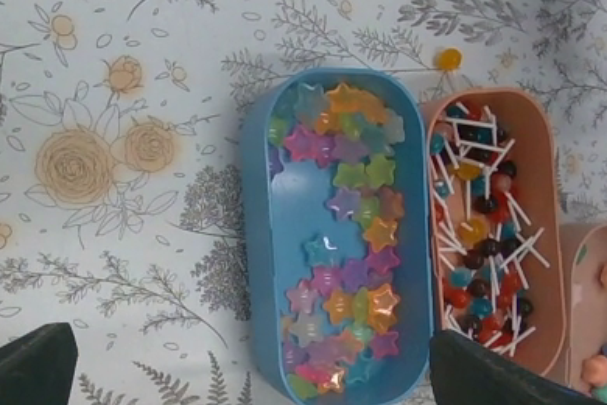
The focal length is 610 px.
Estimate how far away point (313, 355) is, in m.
0.365
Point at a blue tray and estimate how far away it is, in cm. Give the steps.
Pixel: (287, 214)
Edges: (247, 246), (428, 236)
Size in pixels = √((428 - 247)² + (246 - 236)²) = 181 px
True size ≈ 10.7 cm
Depth = focal length · true size / size in pixels = 610 · 10.7 / 181 = 36.1 cm
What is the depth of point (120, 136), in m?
0.324
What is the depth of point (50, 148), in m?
0.311
